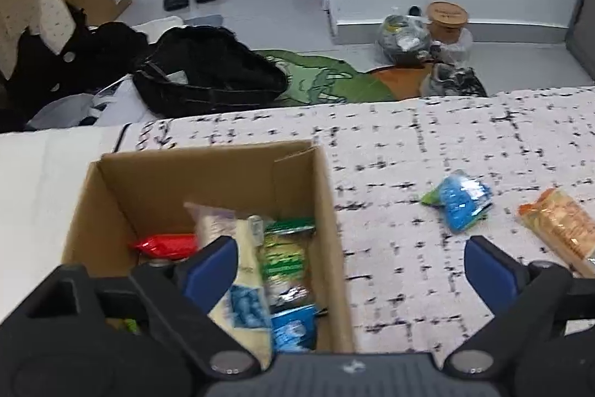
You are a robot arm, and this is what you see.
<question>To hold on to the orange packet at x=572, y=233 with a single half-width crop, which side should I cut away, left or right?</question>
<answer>Left</answer>
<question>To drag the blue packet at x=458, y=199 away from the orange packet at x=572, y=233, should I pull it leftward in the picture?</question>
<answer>Yes</answer>
